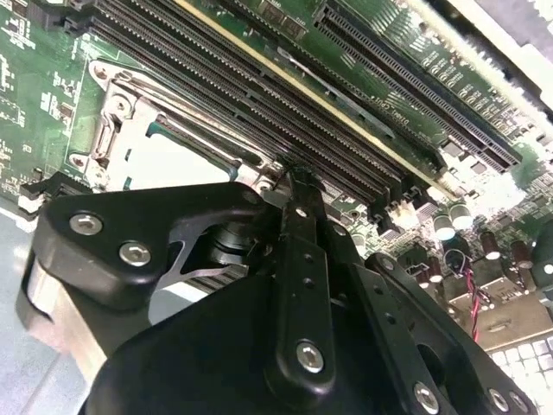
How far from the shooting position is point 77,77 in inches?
5.50

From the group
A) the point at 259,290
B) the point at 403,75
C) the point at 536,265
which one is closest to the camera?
the point at 259,290

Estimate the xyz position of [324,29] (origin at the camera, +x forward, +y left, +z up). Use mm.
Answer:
(104, -15, 54)

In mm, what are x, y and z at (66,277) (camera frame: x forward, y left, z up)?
(67, 41, -14)

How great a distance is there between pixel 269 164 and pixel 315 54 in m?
0.051

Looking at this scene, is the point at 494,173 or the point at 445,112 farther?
the point at 494,173

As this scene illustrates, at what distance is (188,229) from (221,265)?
2.4cm

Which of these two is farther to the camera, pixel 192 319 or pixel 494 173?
pixel 494 173

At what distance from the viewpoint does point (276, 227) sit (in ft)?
0.376

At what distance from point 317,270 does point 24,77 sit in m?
0.148

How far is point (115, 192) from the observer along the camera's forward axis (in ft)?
0.272

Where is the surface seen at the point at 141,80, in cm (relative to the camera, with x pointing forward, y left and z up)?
(13.3, 5.2, 4.9)

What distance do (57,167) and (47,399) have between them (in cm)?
11.5

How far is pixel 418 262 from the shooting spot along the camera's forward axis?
0.170m

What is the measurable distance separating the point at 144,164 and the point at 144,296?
0.329ft

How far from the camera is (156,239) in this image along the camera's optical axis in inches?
3.00

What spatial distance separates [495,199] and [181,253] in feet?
0.434

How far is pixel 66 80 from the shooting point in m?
0.142

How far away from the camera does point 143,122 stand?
5.57 inches

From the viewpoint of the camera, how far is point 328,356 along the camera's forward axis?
64 millimetres

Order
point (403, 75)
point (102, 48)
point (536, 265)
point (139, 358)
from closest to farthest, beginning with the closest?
point (139, 358) < point (403, 75) < point (102, 48) < point (536, 265)

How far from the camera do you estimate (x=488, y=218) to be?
0.506ft

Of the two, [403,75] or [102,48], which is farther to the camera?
[102,48]
